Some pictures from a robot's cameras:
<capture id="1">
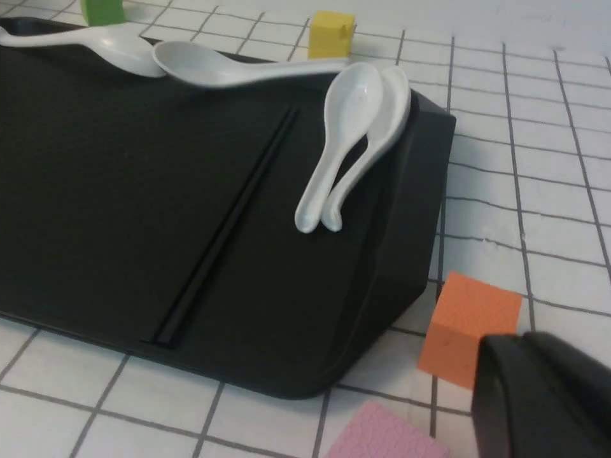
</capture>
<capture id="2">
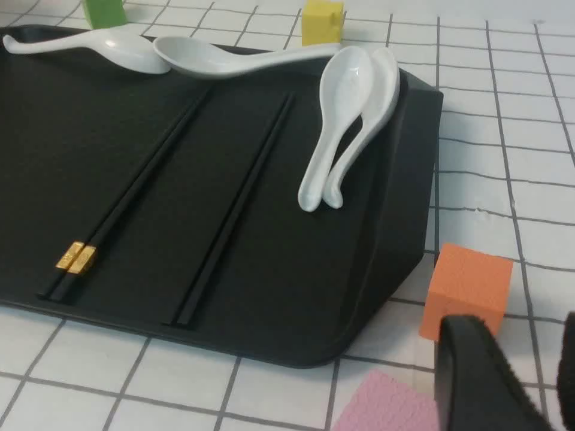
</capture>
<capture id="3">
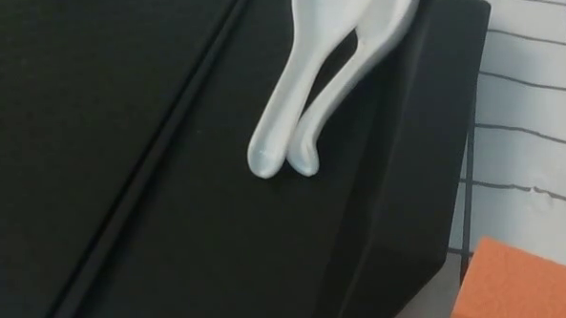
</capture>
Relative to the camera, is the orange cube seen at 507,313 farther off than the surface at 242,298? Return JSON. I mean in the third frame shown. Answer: {"answer": false}
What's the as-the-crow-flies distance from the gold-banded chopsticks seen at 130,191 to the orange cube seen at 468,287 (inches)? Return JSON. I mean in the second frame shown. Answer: {"answer_in": 9.0}
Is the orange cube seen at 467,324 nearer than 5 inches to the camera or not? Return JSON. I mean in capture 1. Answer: {"answer": false}
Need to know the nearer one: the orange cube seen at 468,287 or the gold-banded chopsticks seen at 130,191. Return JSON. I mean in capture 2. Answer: {"answer": "orange cube"}
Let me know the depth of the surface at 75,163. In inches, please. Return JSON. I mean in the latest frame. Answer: {"answer_in": 13.3}
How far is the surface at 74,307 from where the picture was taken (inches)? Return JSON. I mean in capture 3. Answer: {"answer_in": 11.2}
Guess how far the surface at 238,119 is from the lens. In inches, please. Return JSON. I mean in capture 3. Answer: {"answer_in": 14.3}
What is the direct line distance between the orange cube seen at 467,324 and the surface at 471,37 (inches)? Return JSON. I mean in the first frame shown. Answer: {"answer_in": 14.8}
